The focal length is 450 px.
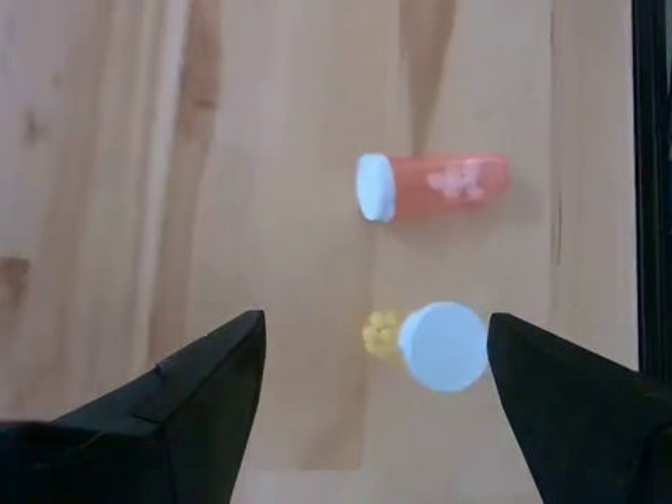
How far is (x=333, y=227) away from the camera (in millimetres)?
200

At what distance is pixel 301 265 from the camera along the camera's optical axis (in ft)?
0.639

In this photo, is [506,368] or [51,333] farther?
[51,333]

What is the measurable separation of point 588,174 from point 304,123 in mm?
150

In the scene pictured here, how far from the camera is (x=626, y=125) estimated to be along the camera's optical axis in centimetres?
24.2

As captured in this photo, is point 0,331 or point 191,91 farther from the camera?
point 191,91

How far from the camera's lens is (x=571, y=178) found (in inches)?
9.06

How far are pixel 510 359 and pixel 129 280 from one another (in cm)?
14.6

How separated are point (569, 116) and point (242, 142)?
16.8 cm

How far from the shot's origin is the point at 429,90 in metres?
0.218

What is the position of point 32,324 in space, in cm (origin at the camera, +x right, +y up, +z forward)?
(-11.3, -2.7, 17.0)

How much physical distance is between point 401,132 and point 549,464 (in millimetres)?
161

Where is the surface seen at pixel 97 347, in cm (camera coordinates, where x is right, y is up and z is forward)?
(-9.1, -3.7, 17.4)

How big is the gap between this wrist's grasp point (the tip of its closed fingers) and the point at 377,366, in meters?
0.093

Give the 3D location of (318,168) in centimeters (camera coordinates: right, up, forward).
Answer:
(-0.8, 3.7, 20.1)

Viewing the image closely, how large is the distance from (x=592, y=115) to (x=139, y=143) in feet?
0.737

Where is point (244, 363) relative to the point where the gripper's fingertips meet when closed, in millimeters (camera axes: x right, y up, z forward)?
(-30, -1, -22)

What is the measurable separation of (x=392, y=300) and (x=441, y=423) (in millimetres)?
59

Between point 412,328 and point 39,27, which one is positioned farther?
point 39,27

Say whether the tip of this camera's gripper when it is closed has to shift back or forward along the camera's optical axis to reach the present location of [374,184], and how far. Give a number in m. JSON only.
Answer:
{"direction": "forward", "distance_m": 0.077}

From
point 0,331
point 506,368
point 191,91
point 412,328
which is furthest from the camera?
point 191,91

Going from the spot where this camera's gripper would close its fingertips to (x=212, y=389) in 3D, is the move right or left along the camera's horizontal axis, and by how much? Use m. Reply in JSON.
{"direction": "left", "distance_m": 0.032}

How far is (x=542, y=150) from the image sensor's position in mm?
228

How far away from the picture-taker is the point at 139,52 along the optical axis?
0.190 m

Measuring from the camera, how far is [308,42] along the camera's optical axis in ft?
0.678

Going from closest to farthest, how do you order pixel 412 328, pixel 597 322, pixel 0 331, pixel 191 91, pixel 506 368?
pixel 506 368 < pixel 412 328 < pixel 0 331 < pixel 191 91 < pixel 597 322

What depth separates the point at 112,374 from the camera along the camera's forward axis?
0.571 feet
